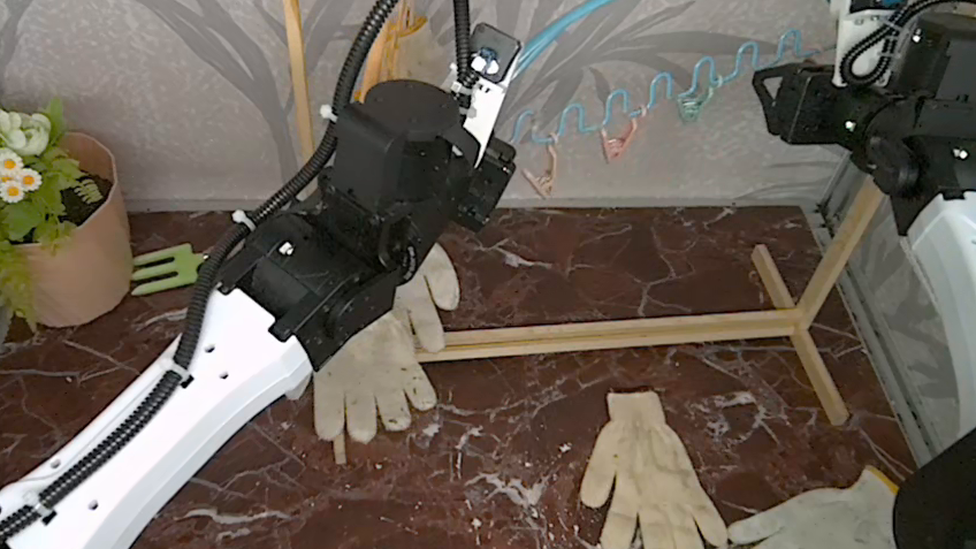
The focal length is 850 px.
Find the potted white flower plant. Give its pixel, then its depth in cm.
(32, 206), 89.0 cm
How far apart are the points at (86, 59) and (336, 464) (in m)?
0.602
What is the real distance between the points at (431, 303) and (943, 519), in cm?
49.3
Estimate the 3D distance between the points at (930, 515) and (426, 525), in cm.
51.2
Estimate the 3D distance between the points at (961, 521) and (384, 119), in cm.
41.2
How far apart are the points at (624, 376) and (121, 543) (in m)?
0.731
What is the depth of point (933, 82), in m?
0.632
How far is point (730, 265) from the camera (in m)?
1.164
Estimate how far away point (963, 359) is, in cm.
54.9
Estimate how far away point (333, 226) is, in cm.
52.4
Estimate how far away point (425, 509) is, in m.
0.938
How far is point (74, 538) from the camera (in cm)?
42.9
